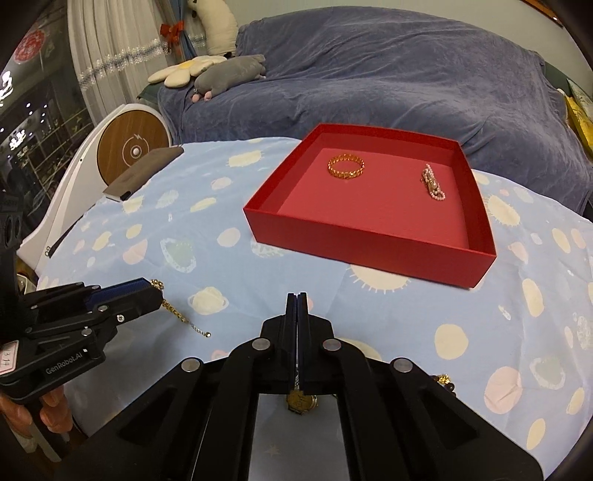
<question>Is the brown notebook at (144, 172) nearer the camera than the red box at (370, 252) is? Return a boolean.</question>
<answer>false</answer>
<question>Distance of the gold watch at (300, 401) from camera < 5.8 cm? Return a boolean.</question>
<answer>false</answer>
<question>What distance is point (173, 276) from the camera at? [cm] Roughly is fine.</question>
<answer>23 cm</answer>
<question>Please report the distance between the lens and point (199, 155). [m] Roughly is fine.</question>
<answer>0.46 m</answer>
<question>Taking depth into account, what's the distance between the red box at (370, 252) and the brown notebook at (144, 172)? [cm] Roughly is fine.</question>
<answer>52 cm</answer>
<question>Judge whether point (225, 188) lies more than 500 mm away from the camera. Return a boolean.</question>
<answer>false</answer>
